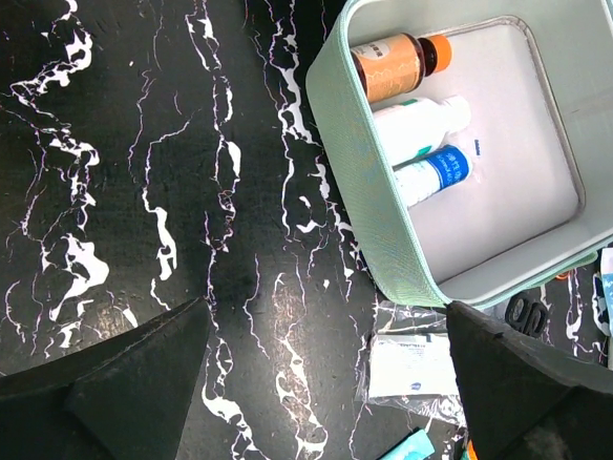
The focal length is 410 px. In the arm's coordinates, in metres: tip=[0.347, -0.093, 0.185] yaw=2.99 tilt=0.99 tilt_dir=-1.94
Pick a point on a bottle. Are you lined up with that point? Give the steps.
Bottle: pixel (393, 65)
Going straight down, the gripper lands at: (255, 298)
Error right in the picture ~ 0.089 m
Error up in the picture ~ 0.174 m
Picture right, in the arm's axes = (cos(yaw), sin(yaw)) = (cos(2.99), sin(2.99)) = (-0.989, 0.151)
Picture up, in the arm's axes = (-sin(yaw), cos(yaw)) = (-0.151, -0.989)
Move = error right * picture right + error up * picture up = 0.089 * (-0.989, 0.151) + 0.174 * (-0.151, -0.989) = (-0.114, -0.159) m
Target = tip + move = (0.347, -0.093) + (-0.114, -0.159) = (0.233, -0.252) m
Length of the move = sqrt((-0.114)**2 + (-0.159)**2) = 0.196 m
Lined up (within 0.02 m)? 0.196 >= 0.02, so no
